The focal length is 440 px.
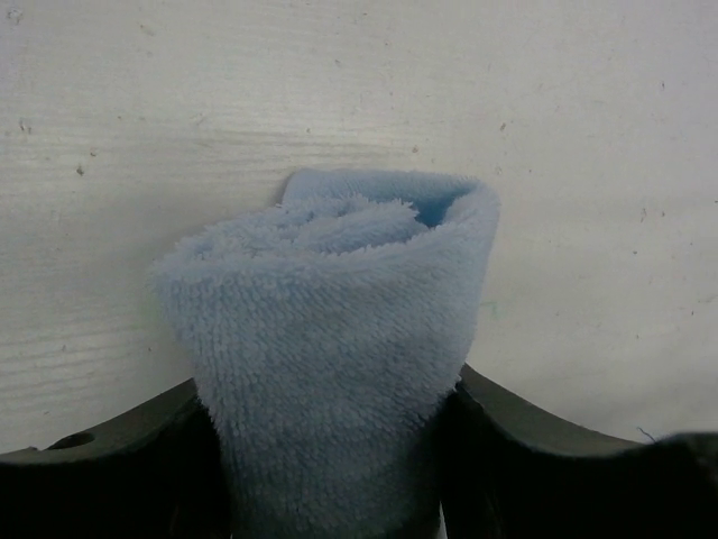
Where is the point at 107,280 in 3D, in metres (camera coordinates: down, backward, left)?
(0.002, -0.143, 0.086)

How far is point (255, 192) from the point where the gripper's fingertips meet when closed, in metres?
0.062

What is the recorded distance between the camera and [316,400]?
3.68 inches

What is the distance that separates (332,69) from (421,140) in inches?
1.73

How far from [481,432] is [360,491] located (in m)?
0.037

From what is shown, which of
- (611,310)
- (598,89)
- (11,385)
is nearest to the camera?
(11,385)

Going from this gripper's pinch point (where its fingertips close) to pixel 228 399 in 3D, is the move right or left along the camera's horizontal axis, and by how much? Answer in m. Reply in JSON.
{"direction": "left", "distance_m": 0.021}

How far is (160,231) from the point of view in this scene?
14.7 cm

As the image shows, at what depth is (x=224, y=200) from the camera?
15.3 centimetres

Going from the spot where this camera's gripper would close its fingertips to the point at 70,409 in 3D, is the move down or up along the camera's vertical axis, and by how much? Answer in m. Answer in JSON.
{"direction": "down", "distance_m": 0.021}

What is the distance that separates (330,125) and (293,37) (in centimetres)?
3.2

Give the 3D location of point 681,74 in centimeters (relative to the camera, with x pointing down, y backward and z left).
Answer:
(-10.2, -22.3, -16.3)

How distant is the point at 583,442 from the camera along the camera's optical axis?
65mm

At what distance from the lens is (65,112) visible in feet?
0.434

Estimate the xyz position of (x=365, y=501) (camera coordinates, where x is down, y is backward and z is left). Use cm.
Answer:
(5.3, -10.1, 0.0)

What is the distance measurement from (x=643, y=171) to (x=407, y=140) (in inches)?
5.35

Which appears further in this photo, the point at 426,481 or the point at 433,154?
the point at 433,154

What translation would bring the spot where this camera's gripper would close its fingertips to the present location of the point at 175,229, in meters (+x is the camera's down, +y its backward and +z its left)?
(-0.039, -0.001, 0.057)

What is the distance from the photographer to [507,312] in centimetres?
20.6

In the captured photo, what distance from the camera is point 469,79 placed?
7.08 inches

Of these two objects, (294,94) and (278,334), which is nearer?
(278,334)

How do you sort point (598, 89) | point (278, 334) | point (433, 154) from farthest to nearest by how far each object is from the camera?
point (598, 89), point (433, 154), point (278, 334)

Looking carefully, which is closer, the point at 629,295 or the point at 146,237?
the point at 146,237

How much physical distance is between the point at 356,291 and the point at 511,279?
0.133m

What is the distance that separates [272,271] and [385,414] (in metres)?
0.041

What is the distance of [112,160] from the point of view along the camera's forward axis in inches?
5.46

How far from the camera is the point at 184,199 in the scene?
0.148 metres
